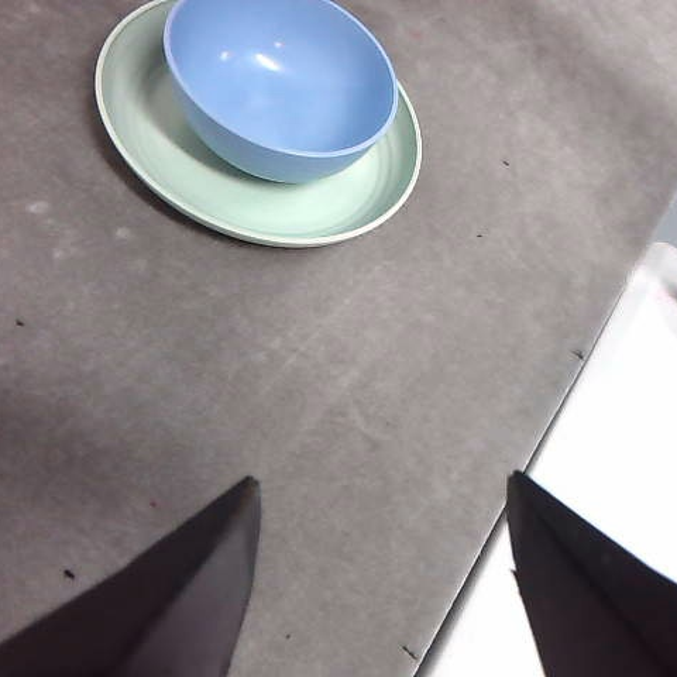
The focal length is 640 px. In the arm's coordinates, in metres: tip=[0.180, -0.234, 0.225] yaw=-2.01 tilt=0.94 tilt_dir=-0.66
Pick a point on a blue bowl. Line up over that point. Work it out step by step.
Blue bowl: pixel (285, 85)
Spot straight below the gripper: (256, 633)
Offset right in the picture ≈ -0.019 m (as if seen from straight overhead; perspective puts the point's pixel right of the landing spot)
Offset up in the picture ≈ 0.334 m
Picture right, in the arm's axes = (cos(yaw), sin(yaw)) = (cos(-2.01), sin(-2.01)) = (-0.425, -0.905)
Picture up, in the arm's axes = (-sin(yaw), cos(yaw)) = (0.905, -0.425)
Move = offset right · picture right + offset up · picture up = -0.019 · (-0.425, -0.905) + 0.334 · (0.905, -0.425) = (0.310, -0.125) m
New position = tip + move = (0.180, -0.234) + (0.310, -0.125) = (0.490, -0.359) m
Length of the move = √(0.310² + (-0.125)²) = 0.334 m
Lined up already (within 0.02 m)? 0.334 ≥ 0.02, so no
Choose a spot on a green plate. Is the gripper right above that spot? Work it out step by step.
Green plate: pixel (329, 210)
Spot straight below the gripper: (256, 633)
Offset right in the picture ≈ 0.018 m
Offset up in the picture ≈ 0.243 m
Picture right, in the arm's axes = (cos(yaw), sin(yaw)) = (cos(-2.01), sin(-2.01)) = (-0.425, -0.905)
Picture up, in the arm's axes = (-sin(yaw), cos(yaw)) = (0.905, -0.425)
Move = offset right · picture right + offset up · picture up = 0.018 · (-0.425, -0.905) + 0.243 · (0.905, -0.425) = (0.212, -0.120) m
New position = tip + move = (0.180, -0.234) + (0.212, -0.120) = (0.392, -0.354) m
Length of the move = √(0.212² + (-0.120)²) = 0.244 m
Lined up (within 0.02 m)? 0.244 ≥ 0.02, so no
